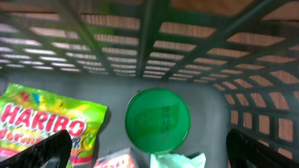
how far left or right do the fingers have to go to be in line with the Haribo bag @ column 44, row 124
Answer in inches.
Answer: Left 5 inches
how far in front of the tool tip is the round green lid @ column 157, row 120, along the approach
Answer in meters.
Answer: 0.05 meters
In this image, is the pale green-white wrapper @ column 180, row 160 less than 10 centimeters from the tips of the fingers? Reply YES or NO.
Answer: NO
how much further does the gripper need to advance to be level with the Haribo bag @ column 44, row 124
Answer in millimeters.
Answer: 81 millimeters
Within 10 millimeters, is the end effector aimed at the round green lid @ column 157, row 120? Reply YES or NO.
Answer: NO
